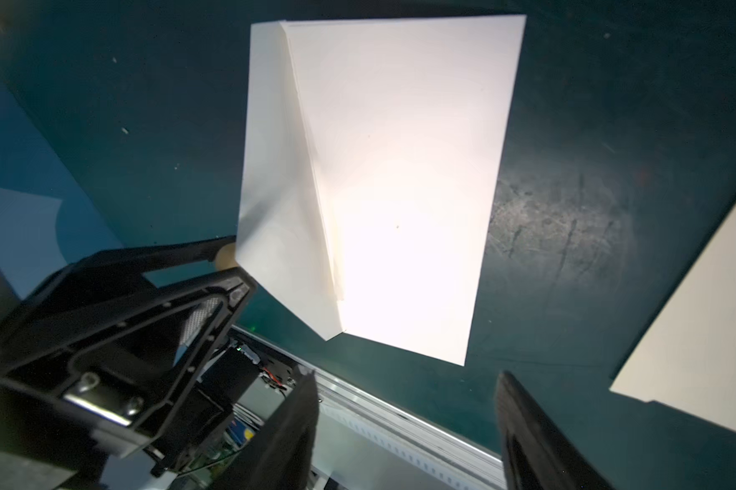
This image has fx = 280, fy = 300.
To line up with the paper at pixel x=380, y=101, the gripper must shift left.
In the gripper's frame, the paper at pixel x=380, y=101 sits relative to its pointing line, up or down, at 8 centimeters up.
